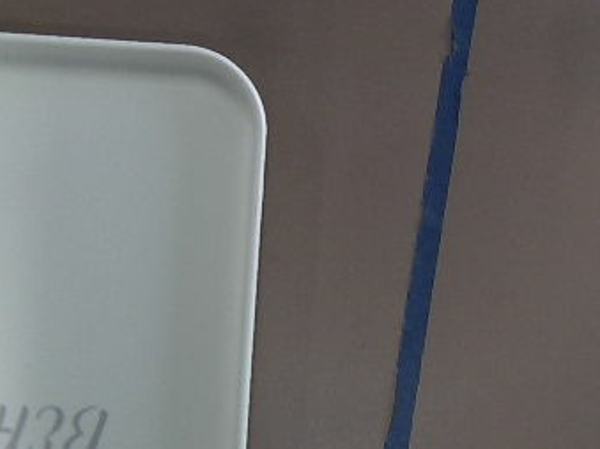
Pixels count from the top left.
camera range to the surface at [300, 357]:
35 cm
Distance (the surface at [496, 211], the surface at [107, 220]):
16 cm
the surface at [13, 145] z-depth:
34 cm
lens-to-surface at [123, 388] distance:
35 cm
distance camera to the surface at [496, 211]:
34 cm
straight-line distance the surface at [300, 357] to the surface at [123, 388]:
7 cm
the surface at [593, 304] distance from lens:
34 cm
